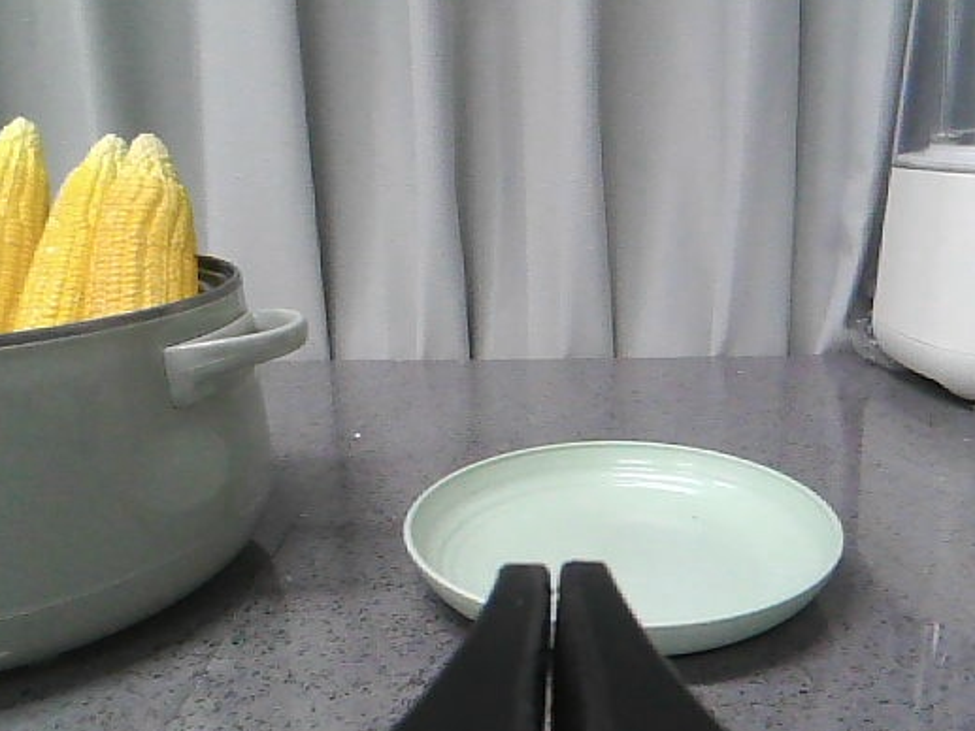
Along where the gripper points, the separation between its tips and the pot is 8.5 inches.
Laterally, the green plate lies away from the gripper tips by 3.2 inches right.
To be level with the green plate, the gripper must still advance 11.4 inches.
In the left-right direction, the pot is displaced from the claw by 6.3 inches left.
